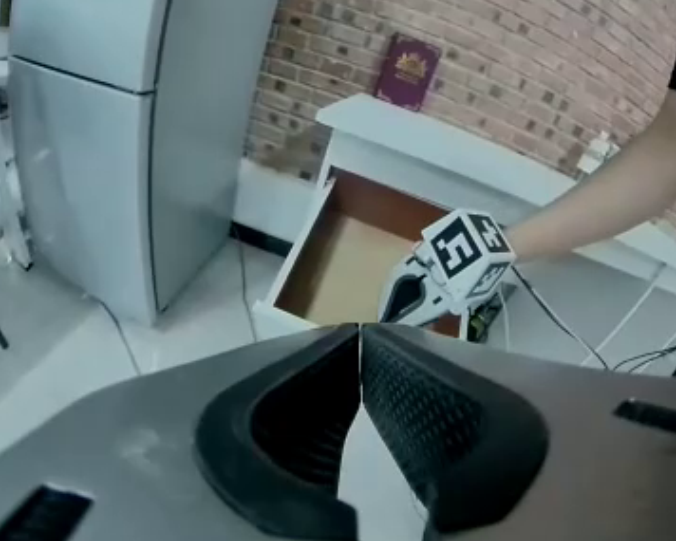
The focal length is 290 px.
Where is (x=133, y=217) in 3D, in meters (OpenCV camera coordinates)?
(-0.440, -0.090, 0.545)

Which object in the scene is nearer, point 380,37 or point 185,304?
point 380,37

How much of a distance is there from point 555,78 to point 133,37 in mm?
1172

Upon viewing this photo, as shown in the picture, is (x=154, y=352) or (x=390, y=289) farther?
(x=154, y=352)

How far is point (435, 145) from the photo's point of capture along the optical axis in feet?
1.502

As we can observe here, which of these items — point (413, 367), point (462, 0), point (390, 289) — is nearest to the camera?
point (413, 367)

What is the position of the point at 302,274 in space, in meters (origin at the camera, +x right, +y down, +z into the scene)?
(-0.063, 0.008, 0.525)

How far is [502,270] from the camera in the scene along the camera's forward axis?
30.7 centimetres

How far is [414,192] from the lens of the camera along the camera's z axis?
1.529ft

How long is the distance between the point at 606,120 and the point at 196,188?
4.689ft

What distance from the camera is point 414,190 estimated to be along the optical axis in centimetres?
46.2

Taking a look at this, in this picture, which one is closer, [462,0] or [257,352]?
[257,352]

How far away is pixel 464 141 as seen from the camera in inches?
25.25

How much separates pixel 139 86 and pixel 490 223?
1.896 ft

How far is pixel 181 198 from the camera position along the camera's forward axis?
0.687m

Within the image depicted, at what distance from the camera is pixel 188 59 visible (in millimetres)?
437

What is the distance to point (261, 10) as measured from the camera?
562 mm

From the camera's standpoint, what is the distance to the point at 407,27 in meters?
0.657

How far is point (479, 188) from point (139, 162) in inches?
24.32

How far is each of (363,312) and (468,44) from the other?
0.856 m

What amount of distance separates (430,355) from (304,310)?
1.418 ft

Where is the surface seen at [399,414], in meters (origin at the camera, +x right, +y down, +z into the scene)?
(0.019, 0.048, 0.093)

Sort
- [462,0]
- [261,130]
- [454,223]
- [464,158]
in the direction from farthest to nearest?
[261,130], [462,0], [464,158], [454,223]
